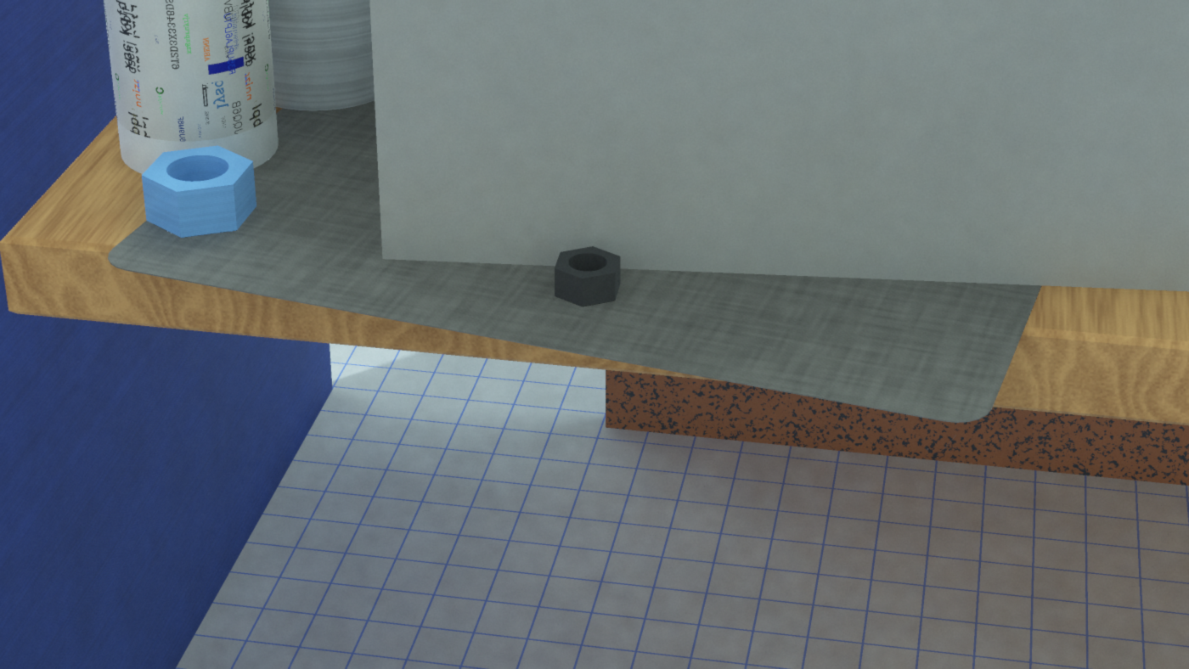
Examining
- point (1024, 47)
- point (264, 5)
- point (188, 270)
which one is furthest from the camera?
point (264, 5)

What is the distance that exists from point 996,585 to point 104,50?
0.888 m

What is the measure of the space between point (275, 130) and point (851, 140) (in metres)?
0.219

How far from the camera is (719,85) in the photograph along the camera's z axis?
0.685 meters

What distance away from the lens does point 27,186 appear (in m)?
1.457

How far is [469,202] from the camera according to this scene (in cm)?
71.2

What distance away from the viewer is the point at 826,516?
6.654 ft

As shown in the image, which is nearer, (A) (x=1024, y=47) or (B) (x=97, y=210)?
(A) (x=1024, y=47)

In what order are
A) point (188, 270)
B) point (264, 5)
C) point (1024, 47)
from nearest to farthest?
1. point (1024, 47)
2. point (188, 270)
3. point (264, 5)

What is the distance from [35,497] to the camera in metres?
1.516

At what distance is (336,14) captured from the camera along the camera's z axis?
2.639 feet

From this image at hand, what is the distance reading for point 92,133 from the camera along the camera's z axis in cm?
155.5

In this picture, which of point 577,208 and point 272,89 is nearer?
point 577,208

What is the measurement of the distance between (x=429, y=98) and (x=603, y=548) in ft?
4.320

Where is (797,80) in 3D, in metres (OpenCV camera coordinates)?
(0.062, -0.078, 0.682)

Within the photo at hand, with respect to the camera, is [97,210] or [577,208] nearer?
[577,208]

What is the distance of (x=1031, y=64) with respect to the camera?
0.673 m

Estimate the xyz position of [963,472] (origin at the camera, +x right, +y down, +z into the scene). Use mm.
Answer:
(345, 129, 2093)

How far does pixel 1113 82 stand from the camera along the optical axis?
674mm

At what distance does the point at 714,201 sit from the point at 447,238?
87 millimetres

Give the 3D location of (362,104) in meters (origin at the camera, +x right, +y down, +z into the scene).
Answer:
(-0.086, -0.086, 0.833)

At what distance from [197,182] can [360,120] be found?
0.101 meters

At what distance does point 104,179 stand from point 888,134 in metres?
0.275
